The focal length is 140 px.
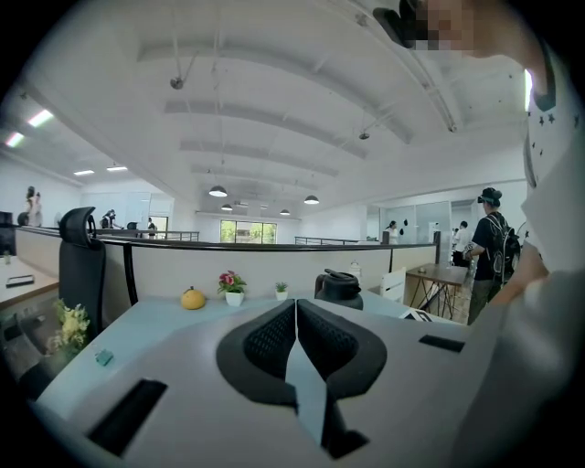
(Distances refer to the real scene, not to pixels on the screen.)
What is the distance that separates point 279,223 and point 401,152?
4.791 m

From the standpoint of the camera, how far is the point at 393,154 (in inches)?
119.06

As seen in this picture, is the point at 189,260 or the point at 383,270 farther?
the point at 383,270

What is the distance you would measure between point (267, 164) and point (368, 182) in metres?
3.290

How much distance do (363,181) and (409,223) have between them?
2.339 m

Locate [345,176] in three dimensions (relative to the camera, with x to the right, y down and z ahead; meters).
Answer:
(1.878, -1.959, 4.614)

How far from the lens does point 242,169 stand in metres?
4.449

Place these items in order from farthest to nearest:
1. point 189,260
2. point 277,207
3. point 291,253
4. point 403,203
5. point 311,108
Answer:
point 277,207
point 403,203
point 311,108
point 291,253
point 189,260

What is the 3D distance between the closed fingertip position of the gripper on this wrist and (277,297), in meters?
0.587

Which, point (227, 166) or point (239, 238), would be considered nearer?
point (227, 166)

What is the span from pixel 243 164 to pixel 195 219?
2.908 metres

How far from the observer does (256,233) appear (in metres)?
5.342

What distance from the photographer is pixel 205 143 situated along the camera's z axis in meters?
3.103

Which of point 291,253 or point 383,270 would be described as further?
point 383,270

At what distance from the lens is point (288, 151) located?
3848 mm

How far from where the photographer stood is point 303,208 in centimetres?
634.3

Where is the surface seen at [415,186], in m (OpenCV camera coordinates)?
(2.911, -1.053, 2.561)

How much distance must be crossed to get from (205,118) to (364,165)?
4.578 m

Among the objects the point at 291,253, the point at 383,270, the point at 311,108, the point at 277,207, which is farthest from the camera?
the point at 277,207

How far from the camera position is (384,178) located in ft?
10.844

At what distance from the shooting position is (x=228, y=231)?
5.083m

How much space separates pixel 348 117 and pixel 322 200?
3.428m

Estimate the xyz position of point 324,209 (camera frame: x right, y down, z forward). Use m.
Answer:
(1.291, -0.863, 5.439)

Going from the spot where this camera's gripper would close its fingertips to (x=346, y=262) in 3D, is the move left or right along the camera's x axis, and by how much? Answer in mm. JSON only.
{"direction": "right", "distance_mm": 347}

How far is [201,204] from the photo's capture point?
16.366ft

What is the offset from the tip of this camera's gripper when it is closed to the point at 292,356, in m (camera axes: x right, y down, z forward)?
(-0.010, 0.276, 0.180)

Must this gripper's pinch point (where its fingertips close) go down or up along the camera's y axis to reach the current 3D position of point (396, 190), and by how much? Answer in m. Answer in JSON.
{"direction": "up", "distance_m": 1.106}
